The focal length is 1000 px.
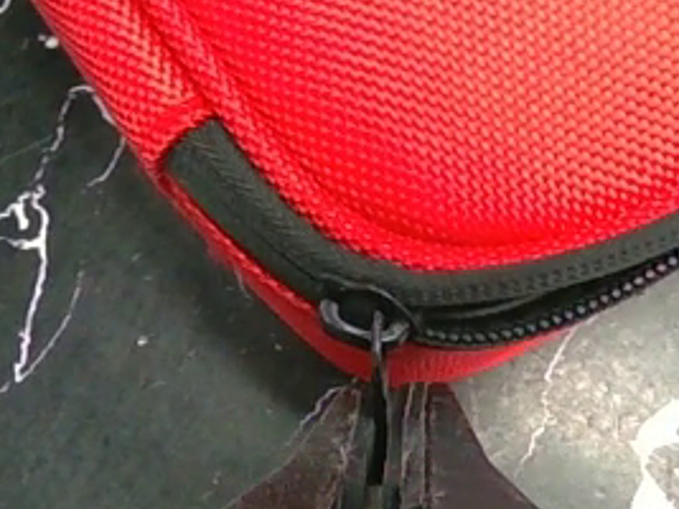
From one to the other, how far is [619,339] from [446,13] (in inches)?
3.90

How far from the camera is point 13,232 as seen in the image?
22.1cm

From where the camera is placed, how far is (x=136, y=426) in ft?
0.69

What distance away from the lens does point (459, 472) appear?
0.10 metres

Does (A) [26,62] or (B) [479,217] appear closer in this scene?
(B) [479,217]

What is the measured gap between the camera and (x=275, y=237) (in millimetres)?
144

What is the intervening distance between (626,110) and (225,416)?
0.11 m

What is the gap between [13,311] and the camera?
218mm

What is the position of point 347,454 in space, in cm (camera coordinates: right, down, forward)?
(0.1, 2.2, 11.0)

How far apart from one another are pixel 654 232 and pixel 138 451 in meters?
0.12

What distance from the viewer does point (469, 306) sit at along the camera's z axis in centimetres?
14.1

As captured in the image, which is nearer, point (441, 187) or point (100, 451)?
point (441, 187)

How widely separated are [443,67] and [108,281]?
0.349 feet

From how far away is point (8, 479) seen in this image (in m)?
0.21

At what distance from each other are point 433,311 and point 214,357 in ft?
0.27

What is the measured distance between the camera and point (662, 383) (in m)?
0.21

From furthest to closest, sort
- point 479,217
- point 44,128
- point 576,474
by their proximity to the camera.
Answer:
point 44,128, point 576,474, point 479,217

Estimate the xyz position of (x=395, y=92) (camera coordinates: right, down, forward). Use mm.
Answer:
(8, -22, 140)

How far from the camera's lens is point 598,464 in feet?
0.67

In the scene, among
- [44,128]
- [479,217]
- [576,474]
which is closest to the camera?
[479,217]

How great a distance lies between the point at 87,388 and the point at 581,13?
130 millimetres

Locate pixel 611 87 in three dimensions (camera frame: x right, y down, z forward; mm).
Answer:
(38, -23, 136)

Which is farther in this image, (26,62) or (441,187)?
(26,62)
